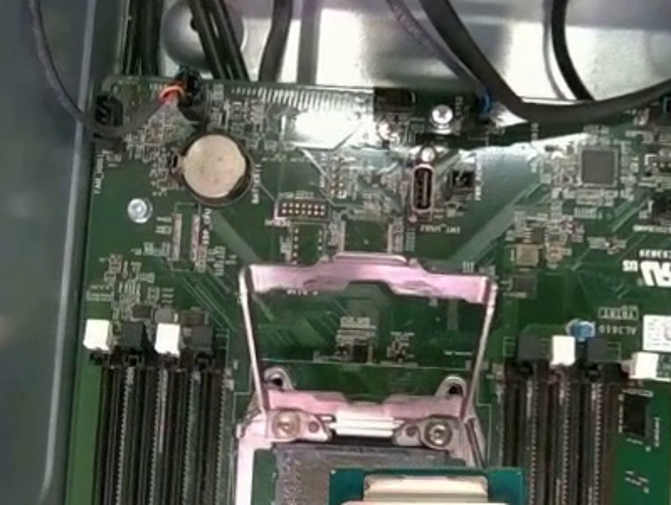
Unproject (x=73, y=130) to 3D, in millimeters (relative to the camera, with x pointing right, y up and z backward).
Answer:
(-80, 37, -212)

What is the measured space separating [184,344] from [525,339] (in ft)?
0.328

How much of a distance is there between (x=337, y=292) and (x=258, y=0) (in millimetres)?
110

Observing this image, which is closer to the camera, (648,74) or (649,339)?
(649,339)

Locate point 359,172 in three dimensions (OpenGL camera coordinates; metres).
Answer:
(0.008, 0.025, -0.216)

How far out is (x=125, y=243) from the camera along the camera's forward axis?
0.217 m

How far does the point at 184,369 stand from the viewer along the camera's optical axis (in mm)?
206

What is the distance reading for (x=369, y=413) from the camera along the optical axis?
0.201 meters

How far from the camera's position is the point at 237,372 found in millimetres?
209

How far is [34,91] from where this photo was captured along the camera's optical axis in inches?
7.43

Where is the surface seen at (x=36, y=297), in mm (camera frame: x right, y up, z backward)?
(-84, -13, -193)

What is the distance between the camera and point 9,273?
179mm

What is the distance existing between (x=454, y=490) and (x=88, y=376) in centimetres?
12.1

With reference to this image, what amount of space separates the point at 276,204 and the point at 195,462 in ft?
0.274

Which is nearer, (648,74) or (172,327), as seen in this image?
(172,327)

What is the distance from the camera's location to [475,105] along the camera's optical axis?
0.206 metres

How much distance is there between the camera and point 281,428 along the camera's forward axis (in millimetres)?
201

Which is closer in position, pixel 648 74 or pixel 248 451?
pixel 248 451

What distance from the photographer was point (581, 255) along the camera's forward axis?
209 millimetres

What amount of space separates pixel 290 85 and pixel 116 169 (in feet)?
0.202

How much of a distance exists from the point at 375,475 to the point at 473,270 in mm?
82
